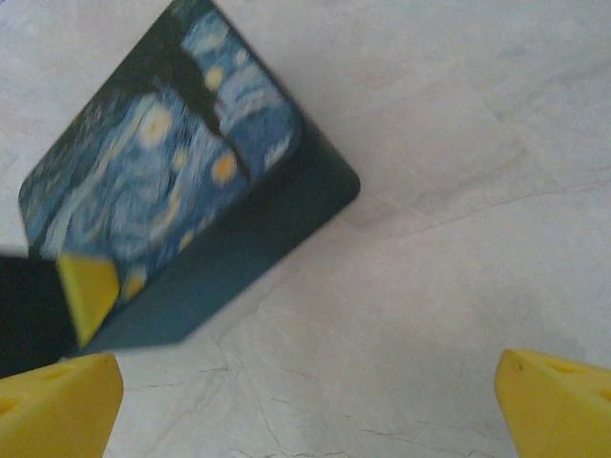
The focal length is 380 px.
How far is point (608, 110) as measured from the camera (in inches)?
6.45

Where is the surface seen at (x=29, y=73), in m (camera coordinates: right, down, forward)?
(-0.311, -0.179, 0.425)

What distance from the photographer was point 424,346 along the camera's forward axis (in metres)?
0.180

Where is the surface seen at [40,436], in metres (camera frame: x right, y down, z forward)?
(-0.048, 0.038, 0.068)

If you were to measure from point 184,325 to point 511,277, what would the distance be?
6.94 inches

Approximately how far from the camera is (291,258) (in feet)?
0.731

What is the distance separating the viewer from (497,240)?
0.571ft

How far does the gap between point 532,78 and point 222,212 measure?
161 mm

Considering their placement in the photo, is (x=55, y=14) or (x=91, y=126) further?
(x=55, y=14)

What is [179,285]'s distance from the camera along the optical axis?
178 mm

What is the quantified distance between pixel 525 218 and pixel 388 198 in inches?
2.58

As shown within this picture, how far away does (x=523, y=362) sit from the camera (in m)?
0.082

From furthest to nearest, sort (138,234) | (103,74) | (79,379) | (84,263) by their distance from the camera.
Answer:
(103,74)
(138,234)
(84,263)
(79,379)

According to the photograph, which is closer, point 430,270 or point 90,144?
point 430,270

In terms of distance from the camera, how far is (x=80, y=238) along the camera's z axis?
0.644 feet

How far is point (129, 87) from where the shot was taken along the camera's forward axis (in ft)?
0.659

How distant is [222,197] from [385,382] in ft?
0.393

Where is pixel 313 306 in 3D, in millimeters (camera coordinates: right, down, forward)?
(7, 43, 210)

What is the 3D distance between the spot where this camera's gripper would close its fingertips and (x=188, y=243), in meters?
0.087

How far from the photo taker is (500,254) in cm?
17.3

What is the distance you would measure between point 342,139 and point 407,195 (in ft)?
0.174

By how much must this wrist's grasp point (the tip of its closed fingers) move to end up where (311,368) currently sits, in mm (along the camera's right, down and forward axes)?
(4, 40, 111)

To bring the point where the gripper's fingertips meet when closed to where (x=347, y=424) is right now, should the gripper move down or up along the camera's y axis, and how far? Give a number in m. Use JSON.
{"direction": "down", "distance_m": 0.064}

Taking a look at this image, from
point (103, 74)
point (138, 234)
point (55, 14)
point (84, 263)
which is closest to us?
point (84, 263)

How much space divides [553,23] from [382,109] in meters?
0.089

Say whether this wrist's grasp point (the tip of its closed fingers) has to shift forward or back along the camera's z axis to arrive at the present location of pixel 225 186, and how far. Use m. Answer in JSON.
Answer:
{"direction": "forward", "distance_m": 0.063}

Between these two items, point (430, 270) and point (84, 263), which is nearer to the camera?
point (84, 263)
